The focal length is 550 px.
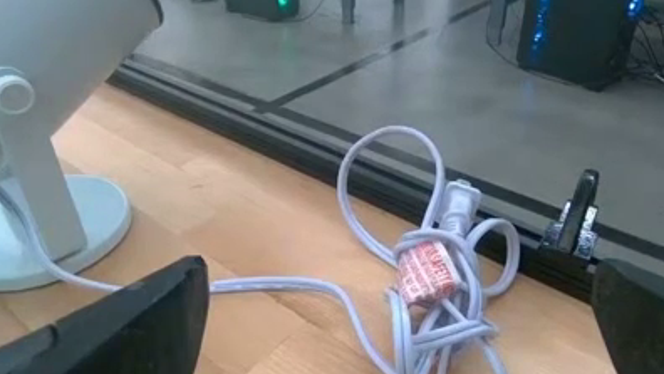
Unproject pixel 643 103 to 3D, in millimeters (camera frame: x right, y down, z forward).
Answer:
(1385, -373, 2384)

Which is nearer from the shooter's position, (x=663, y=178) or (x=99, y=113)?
(x=99, y=113)

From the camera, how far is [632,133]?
2.166 m

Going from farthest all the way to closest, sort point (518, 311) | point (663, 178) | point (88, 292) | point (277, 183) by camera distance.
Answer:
1. point (663, 178)
2. point (277, 183)
3. point (88, 292)
4. point (518, 311)

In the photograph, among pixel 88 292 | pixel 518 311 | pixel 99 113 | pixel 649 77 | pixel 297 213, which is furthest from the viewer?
pixel 649 77

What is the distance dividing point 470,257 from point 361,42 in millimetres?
2995

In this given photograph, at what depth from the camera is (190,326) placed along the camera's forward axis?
99mm

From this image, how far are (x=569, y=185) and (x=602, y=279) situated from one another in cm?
194.3

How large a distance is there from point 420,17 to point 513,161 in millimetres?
1621

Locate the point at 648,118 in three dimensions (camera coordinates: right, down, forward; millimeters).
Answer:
(1340, -291, 2266)

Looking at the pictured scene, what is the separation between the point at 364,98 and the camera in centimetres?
253.6

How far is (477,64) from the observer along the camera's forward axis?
2.804 metres

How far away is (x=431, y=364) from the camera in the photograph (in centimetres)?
23.8

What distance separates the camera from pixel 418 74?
2729 mm

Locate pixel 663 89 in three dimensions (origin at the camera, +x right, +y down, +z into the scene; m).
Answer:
(1.545, -0.453, 2.495)

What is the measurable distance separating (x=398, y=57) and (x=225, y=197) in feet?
8.807

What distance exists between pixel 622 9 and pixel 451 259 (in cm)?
256.9

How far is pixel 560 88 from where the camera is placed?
2.539 meters

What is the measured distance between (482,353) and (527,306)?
0.045 metres

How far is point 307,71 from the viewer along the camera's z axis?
9.199 ft

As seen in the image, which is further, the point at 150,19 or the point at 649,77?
the point at 649,77

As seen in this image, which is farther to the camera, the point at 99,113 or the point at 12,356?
the point at 99,113

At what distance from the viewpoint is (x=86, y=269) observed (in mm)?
313
